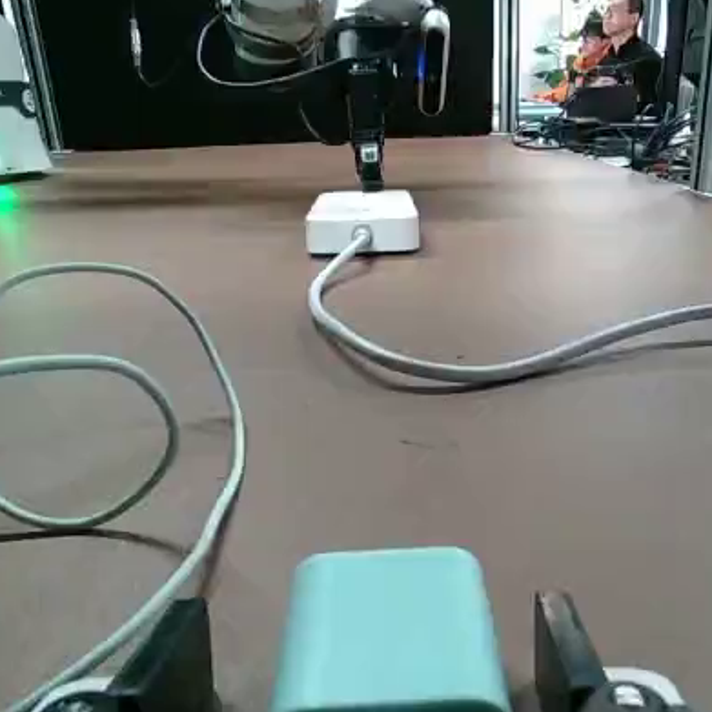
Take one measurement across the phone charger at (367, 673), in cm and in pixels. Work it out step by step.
True size ≈ 3.9 cm
Opposite edges: (277, 673), (505, 673)
Apparent size = 505 − 277 = 228 px
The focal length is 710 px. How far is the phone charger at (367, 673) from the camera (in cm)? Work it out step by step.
Distance = focal length × true size ÷ apparent size = 710 × 3.9 ÷ 228 = 12.1 cm
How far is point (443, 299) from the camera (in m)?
0.423
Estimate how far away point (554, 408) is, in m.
0.275
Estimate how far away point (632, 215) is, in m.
0.680
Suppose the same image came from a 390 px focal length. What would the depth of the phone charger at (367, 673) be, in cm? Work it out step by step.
Distance = focal length × true size ÷ apparent size = 390 × 3.9 ÷ 228 = 6.7 cm
